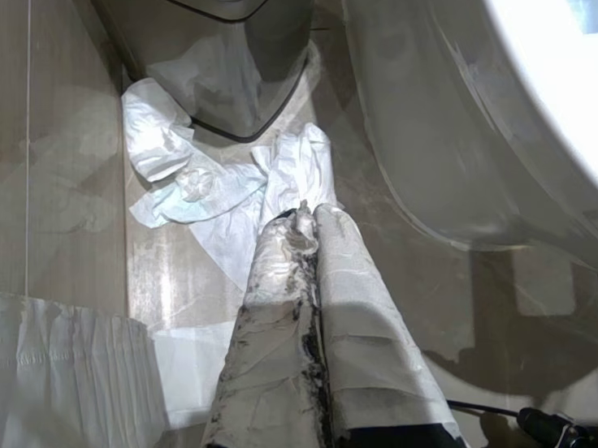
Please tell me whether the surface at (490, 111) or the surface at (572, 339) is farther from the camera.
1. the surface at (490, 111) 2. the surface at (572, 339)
2
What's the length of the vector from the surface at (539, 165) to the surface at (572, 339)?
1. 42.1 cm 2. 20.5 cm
1
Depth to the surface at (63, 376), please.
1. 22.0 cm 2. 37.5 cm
1
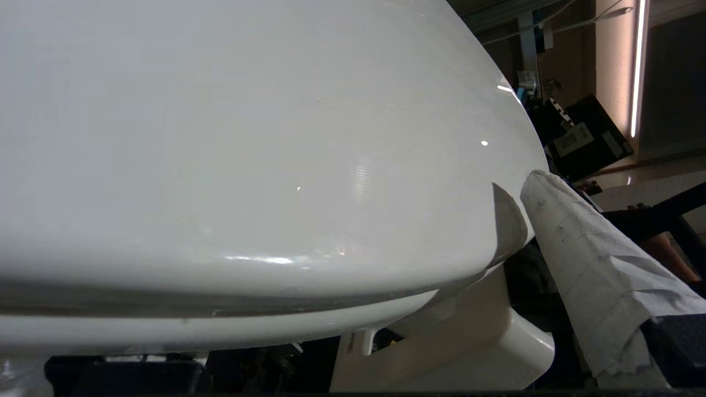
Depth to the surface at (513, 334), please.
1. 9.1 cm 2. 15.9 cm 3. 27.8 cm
3
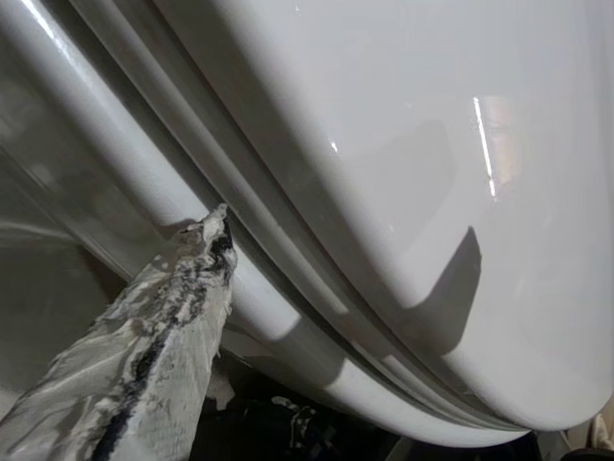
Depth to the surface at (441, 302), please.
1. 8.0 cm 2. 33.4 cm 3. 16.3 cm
3
